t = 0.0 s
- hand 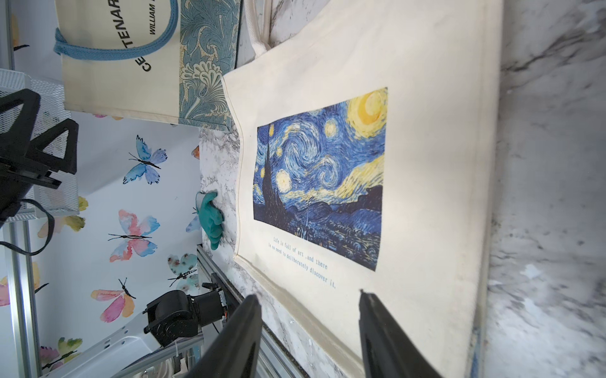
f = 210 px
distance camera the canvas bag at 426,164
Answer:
6.0 in
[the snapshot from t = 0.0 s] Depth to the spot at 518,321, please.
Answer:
4.7 in
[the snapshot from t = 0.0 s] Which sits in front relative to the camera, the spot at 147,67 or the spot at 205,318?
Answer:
The spot at 147,67
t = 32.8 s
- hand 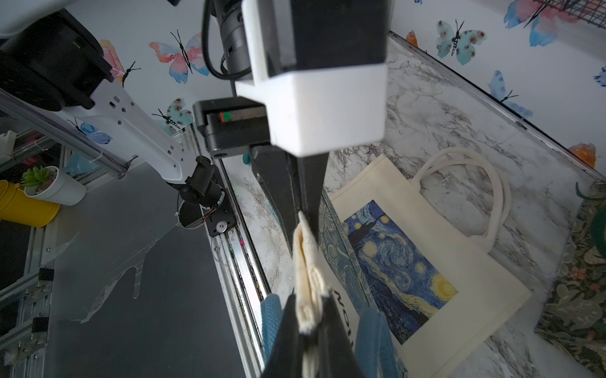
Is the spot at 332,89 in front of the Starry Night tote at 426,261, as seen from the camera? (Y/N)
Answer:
Y
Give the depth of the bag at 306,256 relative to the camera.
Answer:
3.9 in
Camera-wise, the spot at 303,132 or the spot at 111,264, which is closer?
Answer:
The spot at 303,132
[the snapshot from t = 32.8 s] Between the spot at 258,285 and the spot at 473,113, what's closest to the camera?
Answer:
The spot at 258,285
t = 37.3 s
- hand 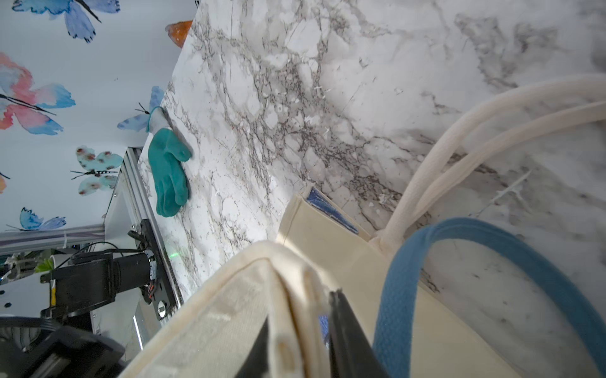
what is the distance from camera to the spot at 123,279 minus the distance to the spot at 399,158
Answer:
7.9 in
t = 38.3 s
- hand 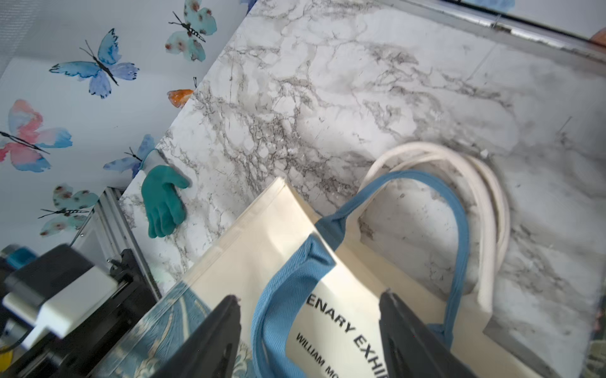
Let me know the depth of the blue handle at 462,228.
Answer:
10.8 in
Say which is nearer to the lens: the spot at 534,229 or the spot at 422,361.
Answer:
The spot at 422,361
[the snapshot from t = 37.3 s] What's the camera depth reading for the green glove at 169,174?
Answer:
15.9 in
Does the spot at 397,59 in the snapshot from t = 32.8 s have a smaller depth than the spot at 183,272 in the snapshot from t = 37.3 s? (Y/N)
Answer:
N
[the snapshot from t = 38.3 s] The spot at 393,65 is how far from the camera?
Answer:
14.3 in
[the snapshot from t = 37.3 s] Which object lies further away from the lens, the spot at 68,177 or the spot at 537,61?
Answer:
The spot at 68,177
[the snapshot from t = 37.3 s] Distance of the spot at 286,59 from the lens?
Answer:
10.6 in
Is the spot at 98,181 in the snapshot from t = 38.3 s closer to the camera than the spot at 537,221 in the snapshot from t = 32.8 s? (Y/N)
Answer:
N
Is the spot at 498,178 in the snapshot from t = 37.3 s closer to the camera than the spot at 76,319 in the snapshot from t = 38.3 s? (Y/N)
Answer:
N
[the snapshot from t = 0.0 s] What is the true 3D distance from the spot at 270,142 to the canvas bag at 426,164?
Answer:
8.4 in
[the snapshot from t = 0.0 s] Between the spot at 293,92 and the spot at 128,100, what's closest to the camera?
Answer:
The spot at 293,92
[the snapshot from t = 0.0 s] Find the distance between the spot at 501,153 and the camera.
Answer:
4.8 in
